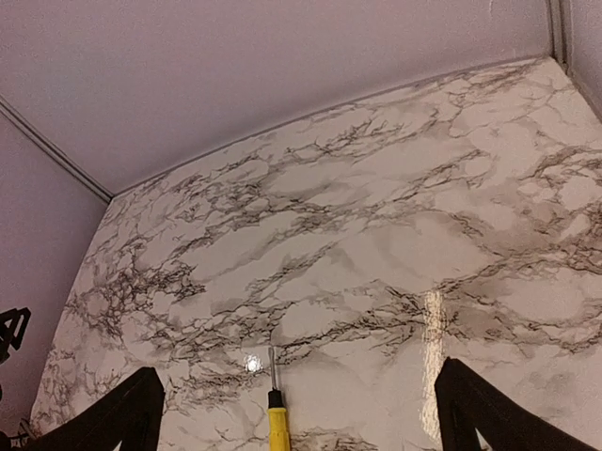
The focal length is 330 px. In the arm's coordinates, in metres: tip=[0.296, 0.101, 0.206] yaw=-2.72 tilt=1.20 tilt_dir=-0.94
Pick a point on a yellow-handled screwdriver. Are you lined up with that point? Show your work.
Yellow-handled screwdriver: at (277, 412)
Going straight down, the gripper lands at: (409, 415)
Error right in the image ≈ -0.122 m
Error up in the image ≈ 0.014 m
Image right, in the arm's axes = (cos(yaw), sin(yaw)) = (cos(-2.72), sin(-2.72)) = (-0.912, -0.409)
Image up, in the arm's axes = (-sin(yaw), cos(yaw)) = (0.409, -0.912)
Move = error right * image right + error up * image up = -0.122 * (-0.912, -0.409) + 0.014 * (0.409, -0.912) = (0.117, 0.037) m
New position = tip + move = (0.296, 0.101) + (0.117, 0.037) = (0.413, 0.138) m
Length of the move = sqrt(0.117^2 + 0.037^2) = 0.123 m
Lined up (within 0.02 m)? 0.123 >= 0.02, so no
